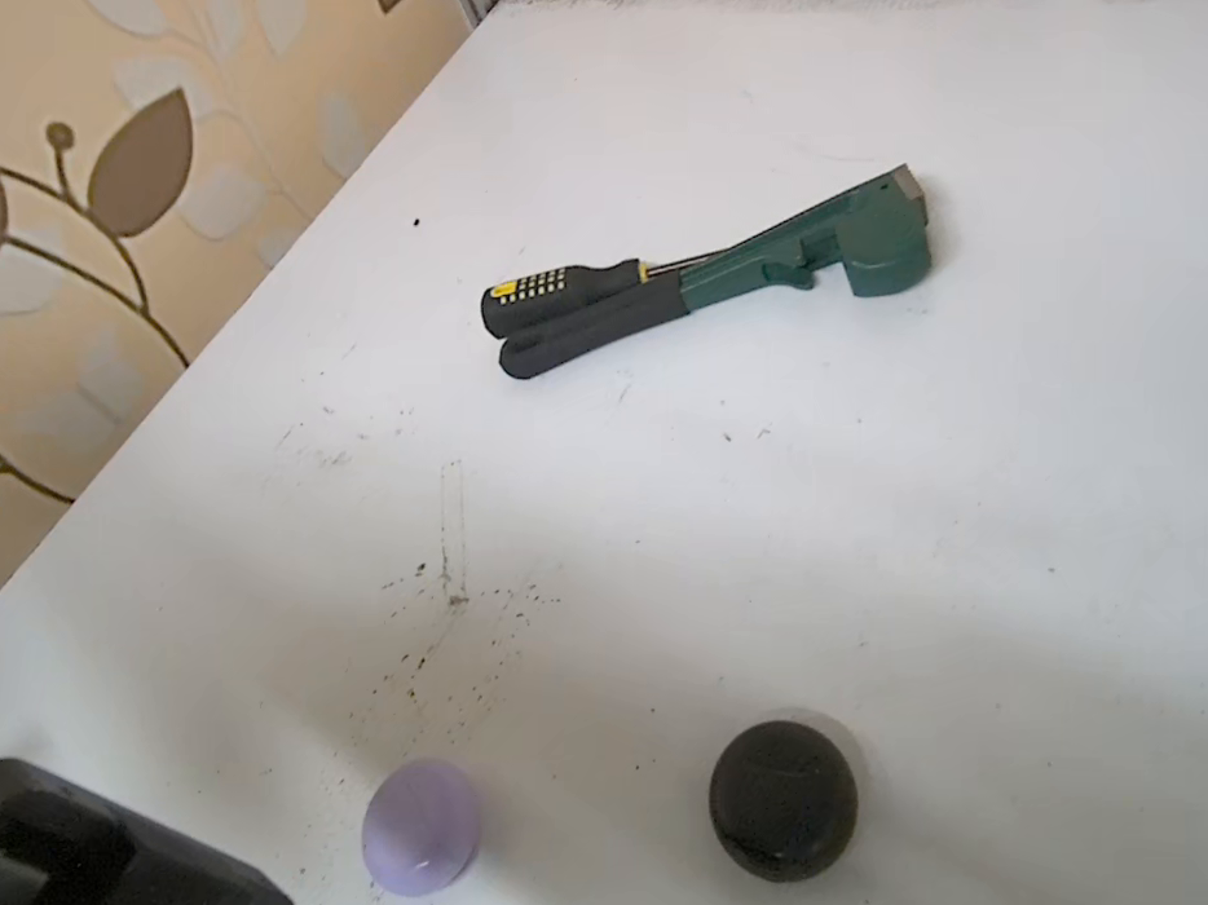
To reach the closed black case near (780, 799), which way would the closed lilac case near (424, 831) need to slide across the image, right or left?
right
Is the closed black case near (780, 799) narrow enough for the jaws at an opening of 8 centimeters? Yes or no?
Yes
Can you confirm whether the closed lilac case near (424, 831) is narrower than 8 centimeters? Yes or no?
Yes
